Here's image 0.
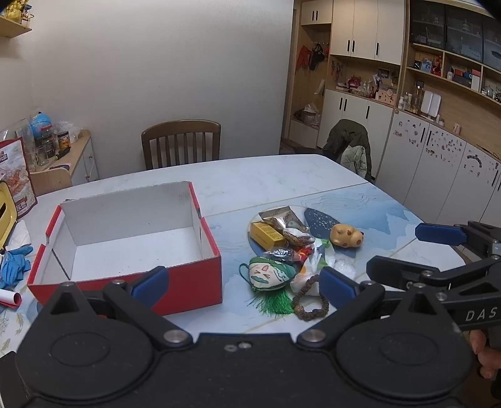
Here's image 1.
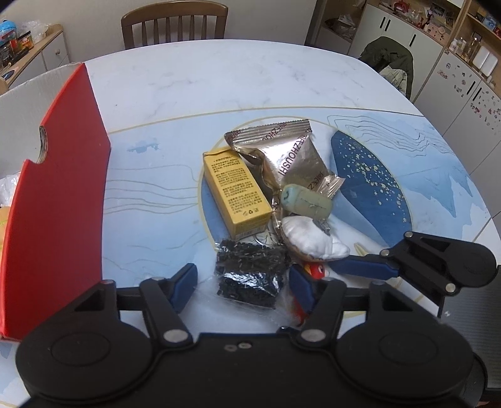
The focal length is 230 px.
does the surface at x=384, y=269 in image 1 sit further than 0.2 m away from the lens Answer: No
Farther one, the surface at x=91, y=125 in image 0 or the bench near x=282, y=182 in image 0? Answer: The surface at x=91, y=125 in image 0
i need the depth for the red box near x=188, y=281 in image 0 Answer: 0.280 m
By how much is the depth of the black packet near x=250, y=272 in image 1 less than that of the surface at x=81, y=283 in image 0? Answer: 0.071 m
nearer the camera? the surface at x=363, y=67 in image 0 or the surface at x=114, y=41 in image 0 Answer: The surface at x=114, y=41 in image 0
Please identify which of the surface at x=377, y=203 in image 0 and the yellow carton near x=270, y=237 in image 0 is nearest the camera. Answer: The yellow carton near x=270, y=237 in image 0
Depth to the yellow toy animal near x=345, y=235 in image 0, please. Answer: 0.434 m
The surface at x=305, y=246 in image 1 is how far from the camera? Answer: 0.149 m
